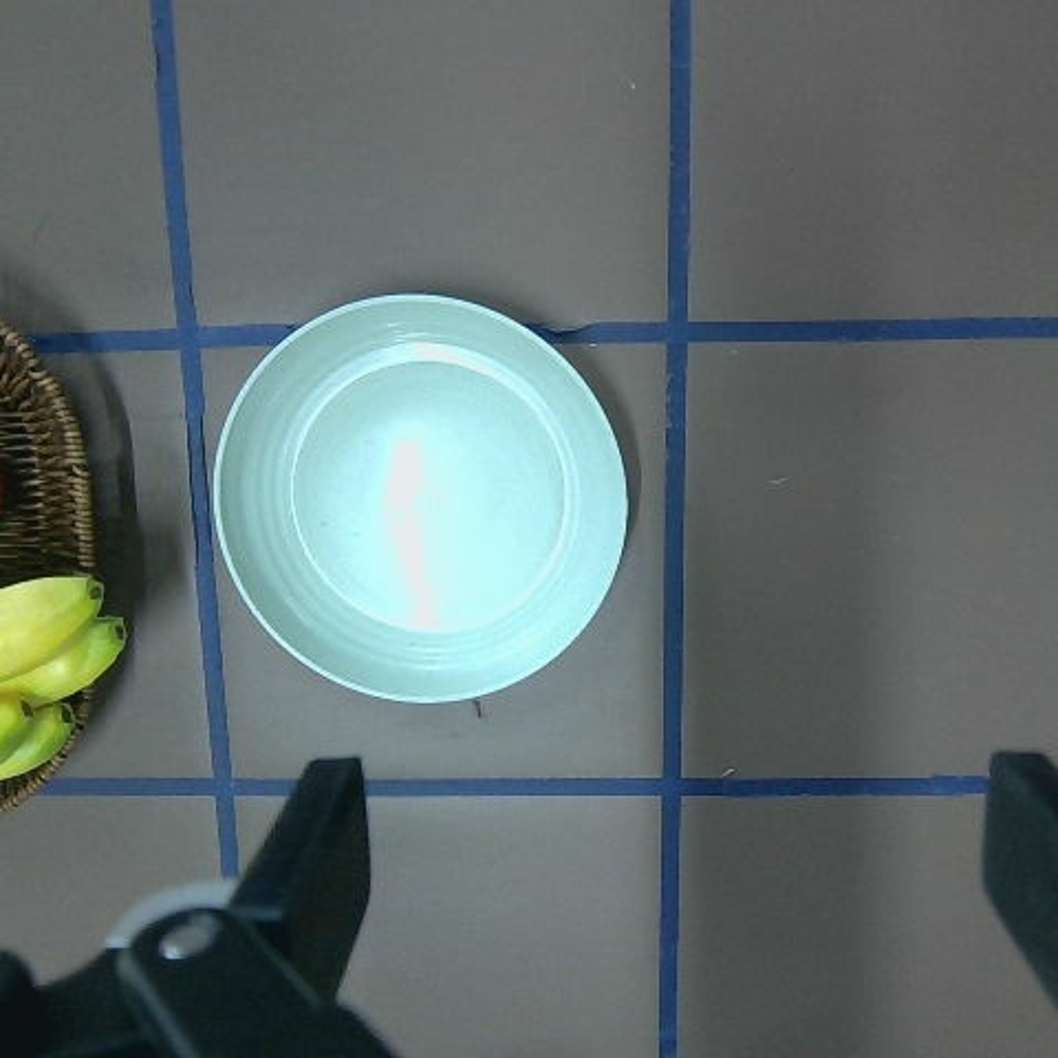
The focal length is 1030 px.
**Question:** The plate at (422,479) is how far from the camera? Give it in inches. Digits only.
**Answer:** 20.0

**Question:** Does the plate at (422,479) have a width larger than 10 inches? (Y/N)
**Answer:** N

